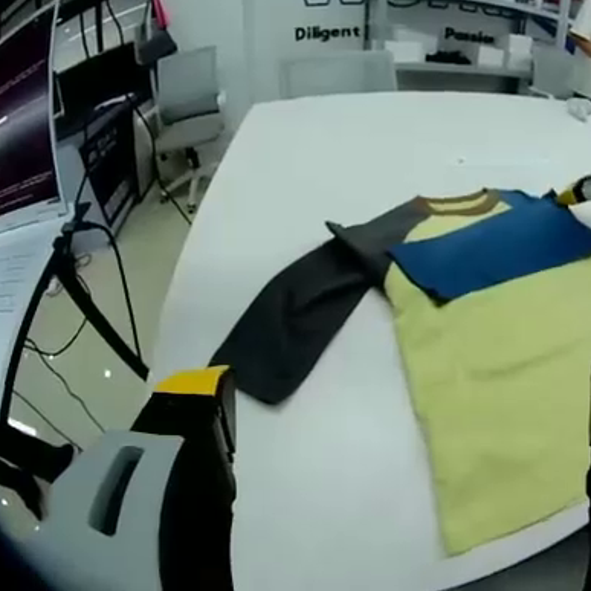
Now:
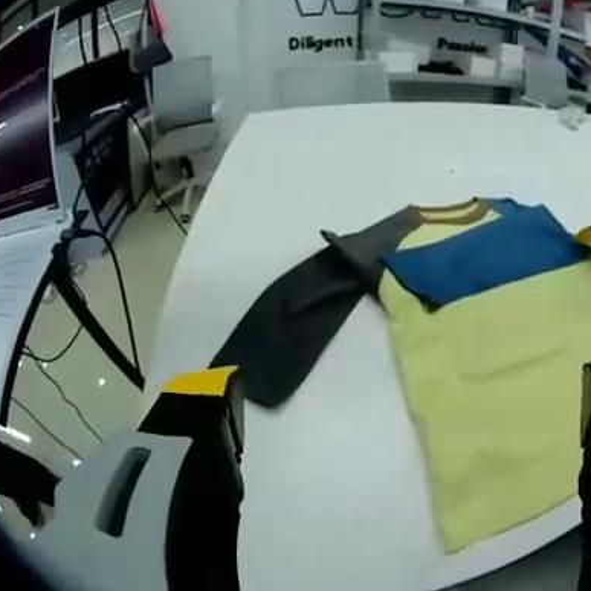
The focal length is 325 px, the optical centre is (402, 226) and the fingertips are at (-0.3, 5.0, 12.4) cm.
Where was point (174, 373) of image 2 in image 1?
[167, 372]
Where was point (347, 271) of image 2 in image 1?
[353, 263]
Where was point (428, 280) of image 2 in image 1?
[436, 273]
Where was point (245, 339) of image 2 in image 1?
[246, 334]
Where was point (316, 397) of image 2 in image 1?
[319, 394]
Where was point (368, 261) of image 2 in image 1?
[374, 254]
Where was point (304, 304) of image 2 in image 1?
[309, 298]
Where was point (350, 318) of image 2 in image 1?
[355, 312]
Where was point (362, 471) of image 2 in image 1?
[365, 470]
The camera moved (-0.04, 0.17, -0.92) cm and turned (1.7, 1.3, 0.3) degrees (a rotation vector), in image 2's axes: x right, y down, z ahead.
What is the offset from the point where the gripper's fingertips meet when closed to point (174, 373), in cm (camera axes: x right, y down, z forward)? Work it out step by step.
Same point in image 1: (167, 372)
Lens distortion: too large to triangulate
Estimated depth ≈ 23.9 cm
Right of the camera ≈ -22.6 cm
Down from the camera ≈ 14.6 cm
From the fingertips = (right, down, depth) - fingertips = (-22.6, 14.6, 23.9) - (-0.3, 5.0, 12.4) = (-22.3, 9.6, 11.5) cm
If I closed now, would that point be between the fingertips? no
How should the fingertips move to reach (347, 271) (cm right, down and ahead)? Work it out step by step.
Same point in image 1: (353, 263)
Lens distortion: small
With the camera's turn undone = (353, 263) rotated by (-1.7, -1.3, -0.3) degrees = (345, 273)
Parallax in x = 345 - 347 = -2 px, too small to triangulate
Estimated depth ≈ 37.1 cm
Right of the camera = (x - centre x) · depth / focal length = (347 - 402) · 37.1 / 325 = -6.3 cm
Down from the camera = (y - centre y) · depth / focal length = (271 - 226) · 37.1 / 325 = 5.1 cm
From the fingertips = (right, down, depth) - fingertips = (-6.3, 5.1, 37.1) - (-0.3, 5.0, 12.4) = (-6.0, 0.1, 24.7) cm
If I closed now, would that point be between the fingertips? no
